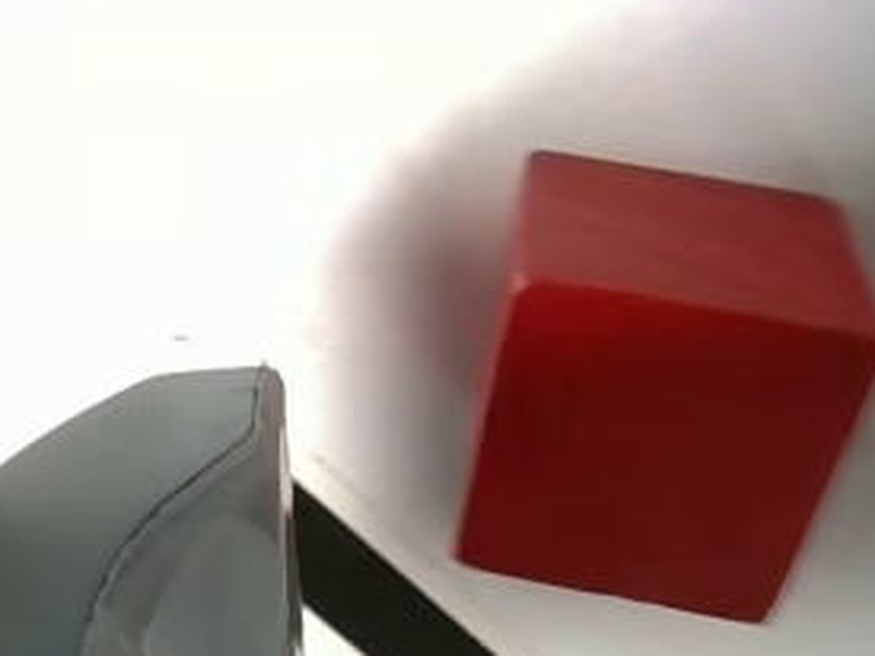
Work out how far the red cube is from the camera's viewpoint. No need to be exact.
Answer:
Estimated at 135mm.
How wide does the red cube measure? No need to be exact.
Answer:
My estimate is 40mm.
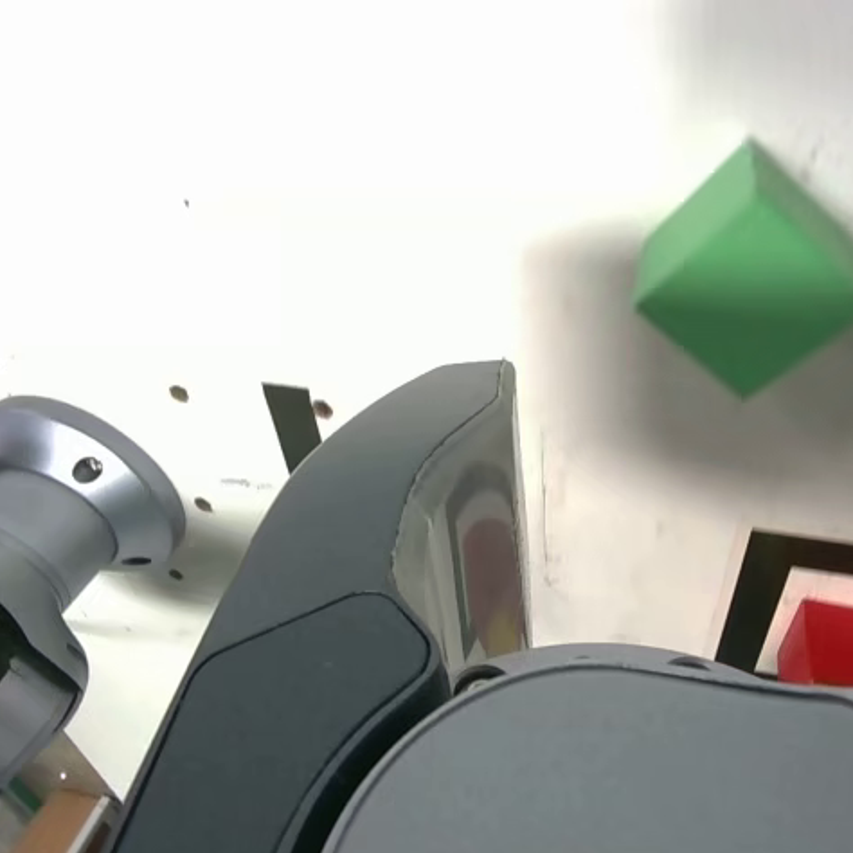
Work out how far the green cube is from the camera's viewpoint. No need to be exact.
Answer:
Estimated at 160mm.
How wide does the green cube measure? No need to be exact.
Answer:
My estimate is 53mm.
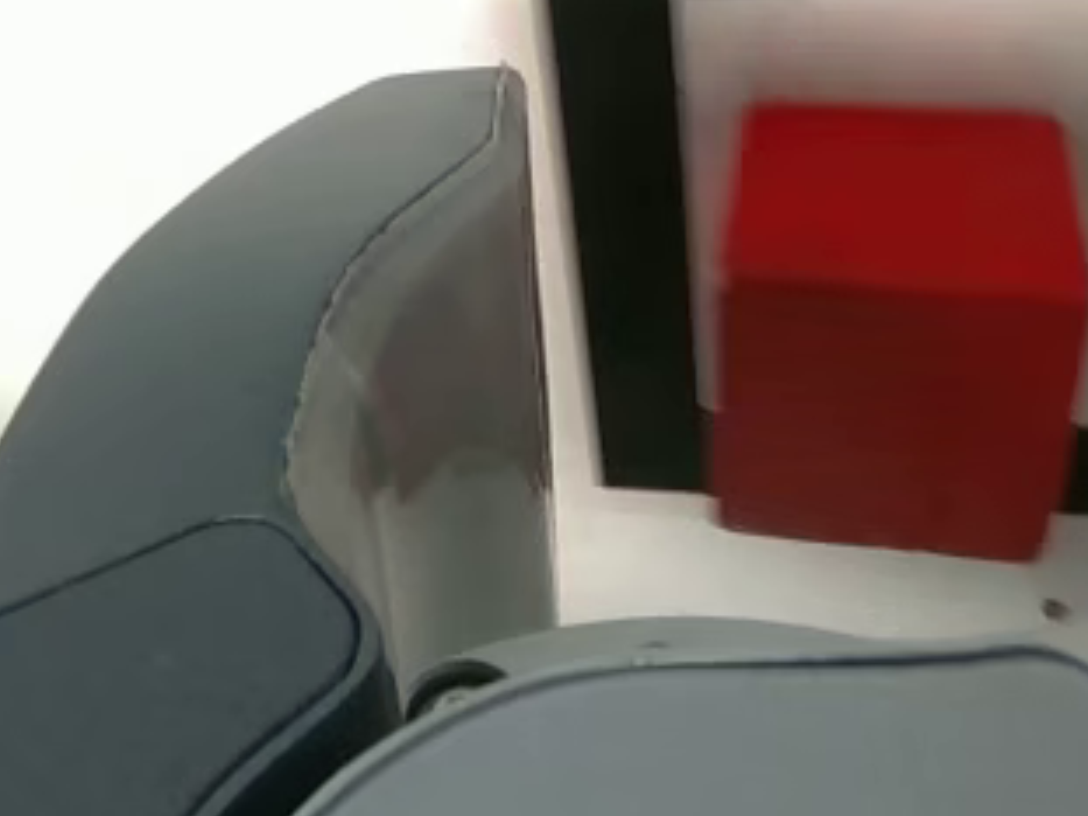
Work out how far the red cube is from the camera's viewpoint. No need to be exact.
Answer:
Estimated at 150mm.
